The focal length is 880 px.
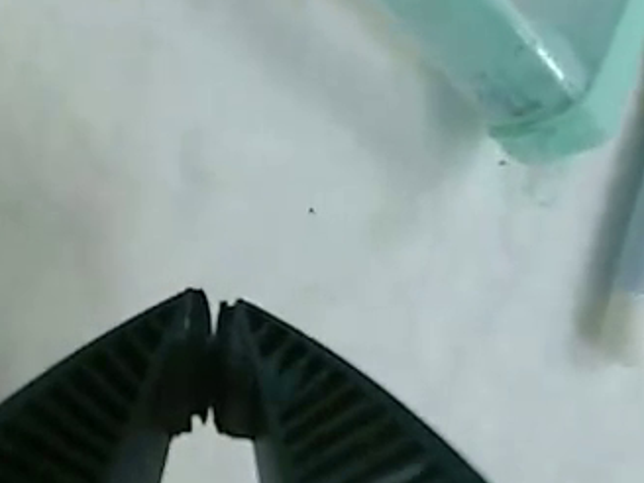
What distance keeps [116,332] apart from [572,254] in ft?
0.38

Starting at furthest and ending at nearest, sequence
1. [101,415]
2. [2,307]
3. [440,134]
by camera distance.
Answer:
[440,134] → [2,307] → [101,415]

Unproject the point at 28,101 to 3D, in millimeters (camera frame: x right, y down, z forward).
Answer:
(-50, -24, 146)

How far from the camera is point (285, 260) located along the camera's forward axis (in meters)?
0.17

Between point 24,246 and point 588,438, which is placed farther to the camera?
point 588,438

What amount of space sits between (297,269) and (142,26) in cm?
5.4

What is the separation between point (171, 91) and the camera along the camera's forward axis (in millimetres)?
158

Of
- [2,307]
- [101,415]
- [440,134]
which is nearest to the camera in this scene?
[101,415]

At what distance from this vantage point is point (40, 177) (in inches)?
5.76

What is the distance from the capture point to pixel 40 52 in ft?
0.48

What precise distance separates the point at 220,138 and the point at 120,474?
78 millimetres

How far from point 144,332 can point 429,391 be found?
0.248 ft

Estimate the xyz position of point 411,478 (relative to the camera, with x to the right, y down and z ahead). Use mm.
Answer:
(9, 24, 95)

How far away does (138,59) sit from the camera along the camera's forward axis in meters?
0.16

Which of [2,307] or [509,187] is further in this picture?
[509,187]

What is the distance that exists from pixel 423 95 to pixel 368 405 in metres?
0.09

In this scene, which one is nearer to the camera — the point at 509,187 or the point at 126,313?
the point at 126,313

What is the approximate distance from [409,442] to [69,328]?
0.07m

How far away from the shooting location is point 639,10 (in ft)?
0.68

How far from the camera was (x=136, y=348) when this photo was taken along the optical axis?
0.12 metres

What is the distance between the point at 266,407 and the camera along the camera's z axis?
0.10 m

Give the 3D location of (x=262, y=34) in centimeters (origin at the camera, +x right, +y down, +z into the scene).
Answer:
(-1.1, -4.0, 16.8)

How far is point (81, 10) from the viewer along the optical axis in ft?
0.50
